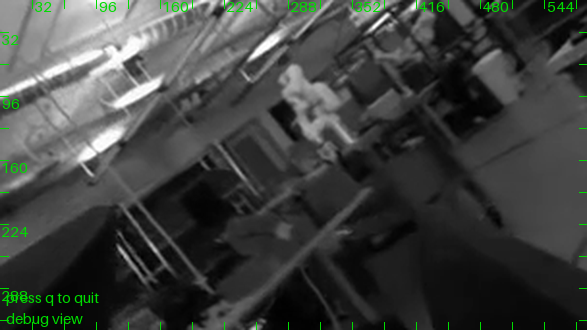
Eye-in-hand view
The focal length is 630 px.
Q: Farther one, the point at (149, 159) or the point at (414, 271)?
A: the point at (149, 159)
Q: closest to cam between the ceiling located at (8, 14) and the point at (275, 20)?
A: the ceiling located at (8, 14)
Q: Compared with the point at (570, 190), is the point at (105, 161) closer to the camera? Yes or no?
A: no
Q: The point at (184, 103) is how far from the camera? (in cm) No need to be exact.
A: 535 centimetres
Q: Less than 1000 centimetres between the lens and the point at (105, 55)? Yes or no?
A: yes
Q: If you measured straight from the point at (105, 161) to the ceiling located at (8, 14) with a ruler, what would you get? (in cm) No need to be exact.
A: 169 centimetres
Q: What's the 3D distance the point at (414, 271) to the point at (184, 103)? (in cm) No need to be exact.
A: 251 centimetres
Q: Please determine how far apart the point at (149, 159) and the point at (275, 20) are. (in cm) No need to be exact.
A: 161 centimetres
